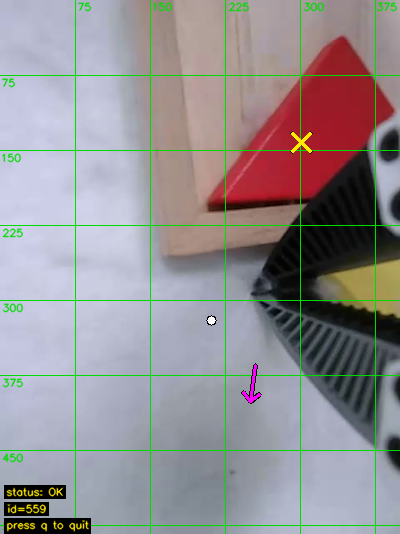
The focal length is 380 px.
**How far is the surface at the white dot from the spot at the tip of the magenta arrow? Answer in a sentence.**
The real-world distance between the surface at the white dot and the spot at the tip of the magenta arrow is approximately 1.2 inches.

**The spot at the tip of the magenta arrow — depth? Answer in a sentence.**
Relative to the camera, the spot at the tip of the magenta arrow sits at a depth of 4.7 inches.

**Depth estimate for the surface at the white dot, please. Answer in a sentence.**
The depth at the surface at the white dot is 4.5 inches.

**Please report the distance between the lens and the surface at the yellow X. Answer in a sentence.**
Judging by eye, the surface at the yellow X is 4.8 inches from the camera.

